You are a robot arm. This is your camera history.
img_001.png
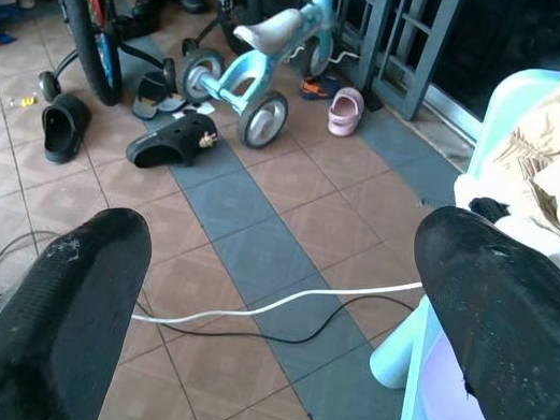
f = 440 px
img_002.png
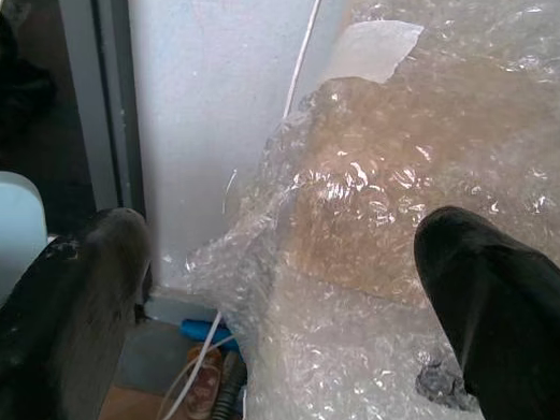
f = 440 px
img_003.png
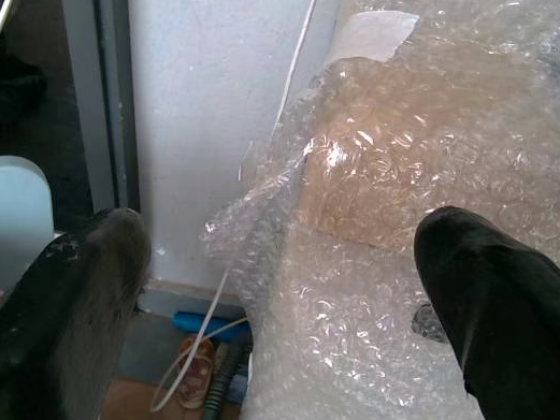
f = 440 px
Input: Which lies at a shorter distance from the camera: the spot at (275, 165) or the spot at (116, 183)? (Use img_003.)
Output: the spot at (275, 165)
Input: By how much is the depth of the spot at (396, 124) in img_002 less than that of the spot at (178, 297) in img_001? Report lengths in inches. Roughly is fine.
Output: 32 inches
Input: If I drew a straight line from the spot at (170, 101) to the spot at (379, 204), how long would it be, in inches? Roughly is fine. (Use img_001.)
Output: approx. 27 inches
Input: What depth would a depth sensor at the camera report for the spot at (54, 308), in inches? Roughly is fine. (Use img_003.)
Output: approx. 2 inches
